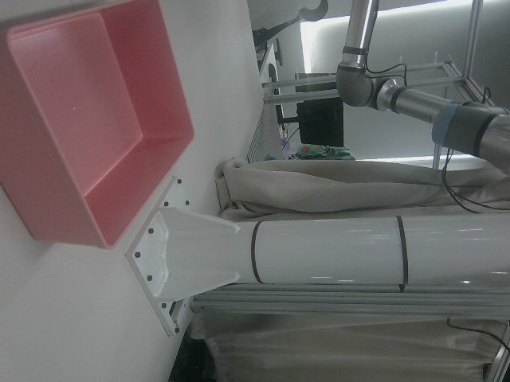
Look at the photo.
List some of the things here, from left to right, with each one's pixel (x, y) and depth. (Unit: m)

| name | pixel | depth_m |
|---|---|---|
| pink plastic bin | [94, 114] | 0.553 |
| beige curtain | [316, 347] | 1.433 |
| white cylindrical post | [347, 251] | 0.631 |
| metal frame | [444, 303] | 0.729 |
| white cylindrical post | [460, 250] | 0.589 |
| metal frame | [464, 83] | 1.567 |

